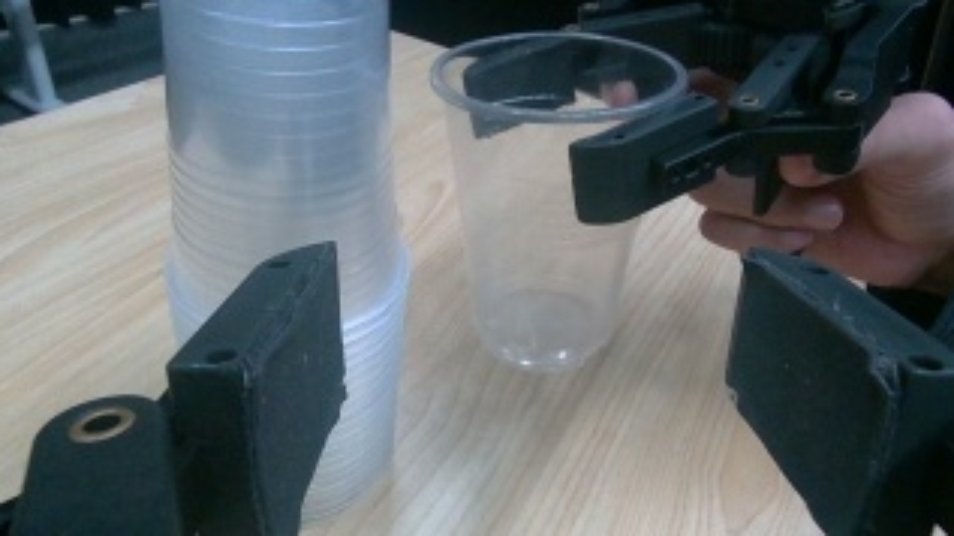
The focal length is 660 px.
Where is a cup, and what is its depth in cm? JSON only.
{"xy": [537, 88], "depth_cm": 21.8}
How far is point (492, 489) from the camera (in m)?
0.249
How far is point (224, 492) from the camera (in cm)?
7.3
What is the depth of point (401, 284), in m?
0.200
